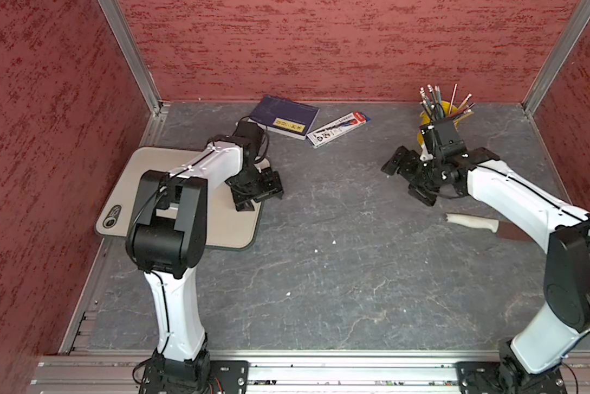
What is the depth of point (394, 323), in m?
0.83
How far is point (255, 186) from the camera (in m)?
0.87
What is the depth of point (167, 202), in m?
0.58
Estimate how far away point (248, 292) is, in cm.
86.8
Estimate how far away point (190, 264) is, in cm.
54.2
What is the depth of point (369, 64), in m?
1.15
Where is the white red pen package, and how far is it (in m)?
(347, 123), 1.162 m
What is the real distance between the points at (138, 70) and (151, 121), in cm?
17.5
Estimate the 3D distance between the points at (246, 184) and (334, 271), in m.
0.28
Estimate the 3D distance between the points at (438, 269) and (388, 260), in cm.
11.6
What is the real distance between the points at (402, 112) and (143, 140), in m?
0.80
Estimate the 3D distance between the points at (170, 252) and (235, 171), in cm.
21.8
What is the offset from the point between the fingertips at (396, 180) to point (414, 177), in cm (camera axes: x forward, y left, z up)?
-10.7, -1.9, 1.7
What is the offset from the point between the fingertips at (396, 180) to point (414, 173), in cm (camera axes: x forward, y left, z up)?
-10.8, -1.9, 2.6
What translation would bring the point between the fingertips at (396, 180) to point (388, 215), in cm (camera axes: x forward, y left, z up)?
6.7, 0.8, -9.4
